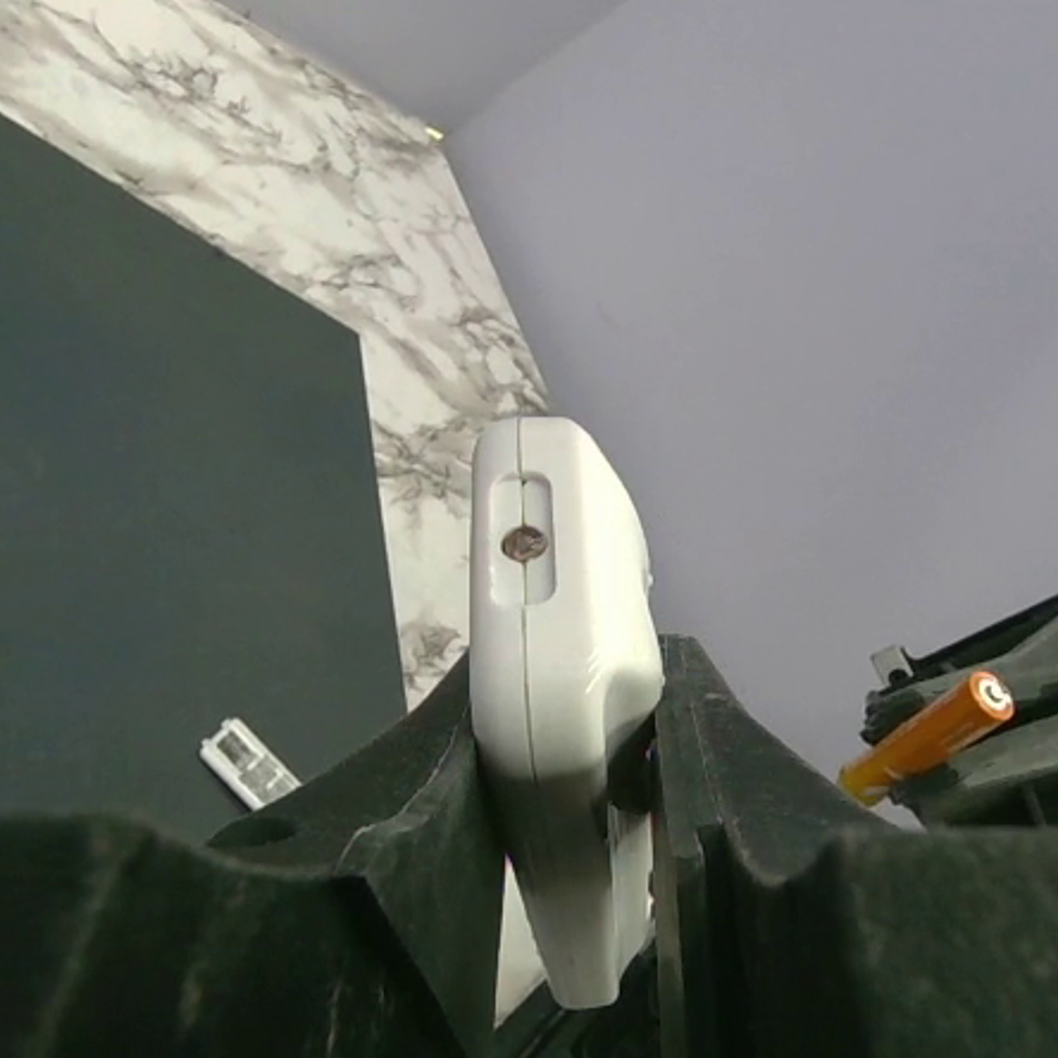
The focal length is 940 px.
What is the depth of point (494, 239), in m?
0.954
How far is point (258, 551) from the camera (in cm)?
42.1
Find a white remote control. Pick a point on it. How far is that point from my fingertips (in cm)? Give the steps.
Where the fingertips would meet: pixel (595, 658), depth ≈ 14.9 cm
White remote control: pixel (563, 630), depth ≈ 9.9 cm
Ahead = object depth − fingertip depth = 9.9 − 14.9 = -5.0 cm
Right of the fingertips ≈ -0.1 cm
Down from the fingertips ≈ -0.9 cm
Straight-line distance = √(ahead² + right² + down²) = √((-5.0)² + (-0.1)² + (-0.9)²) = 5.1 cm
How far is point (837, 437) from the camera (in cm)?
83.0
